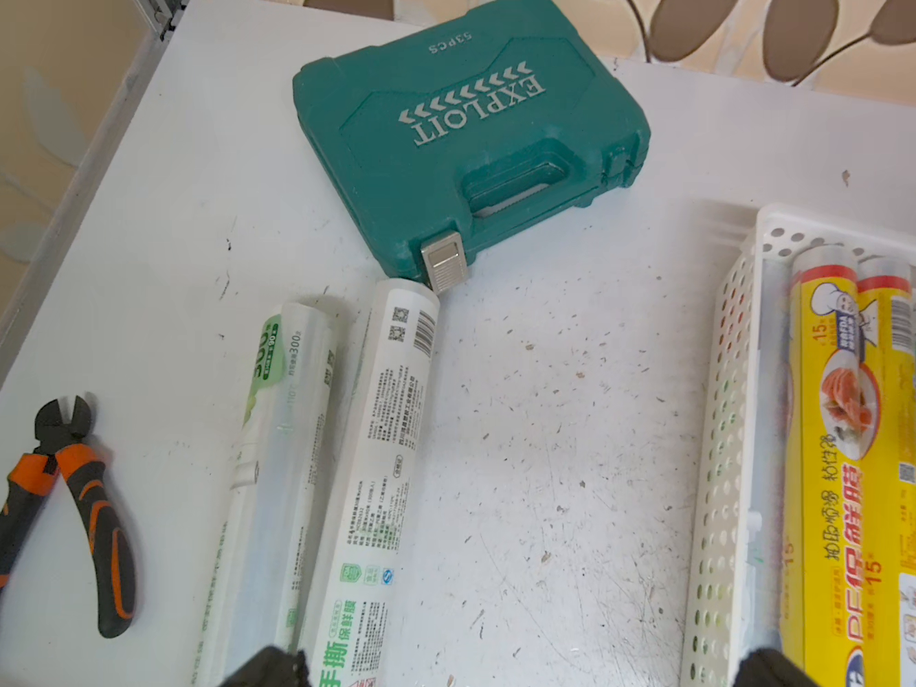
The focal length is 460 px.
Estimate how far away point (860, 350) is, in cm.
30.2
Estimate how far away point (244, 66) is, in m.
0.435
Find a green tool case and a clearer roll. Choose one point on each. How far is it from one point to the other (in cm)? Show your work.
Green tool case: pixel (468, 137), depth: about 35.5 cm
Clearer roll: pixel (274, 455), depth: about 28.0 cm
Difference in the image plane: about 24.9 cm
Depth difference = 35.5 - 28.0 = 7.5 cm
Total distance = sqrt(difference in the image plane^2 + depth difference^2) = sqrt(24.9^2 + 7.5^2) = 26.0 cm
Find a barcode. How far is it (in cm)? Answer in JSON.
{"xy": [424, 333], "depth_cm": 31.8}
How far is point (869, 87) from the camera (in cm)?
50.0
